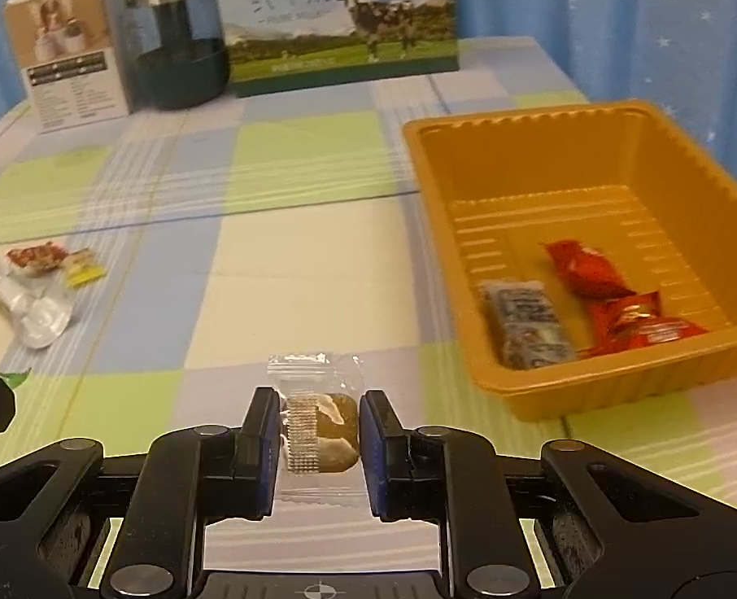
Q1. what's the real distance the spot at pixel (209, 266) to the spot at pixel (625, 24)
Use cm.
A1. 71.1

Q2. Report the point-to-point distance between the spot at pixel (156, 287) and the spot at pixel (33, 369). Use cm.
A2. 10.9

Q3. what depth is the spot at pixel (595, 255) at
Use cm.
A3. 35.9

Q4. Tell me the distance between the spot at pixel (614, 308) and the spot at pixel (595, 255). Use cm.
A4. 3.5

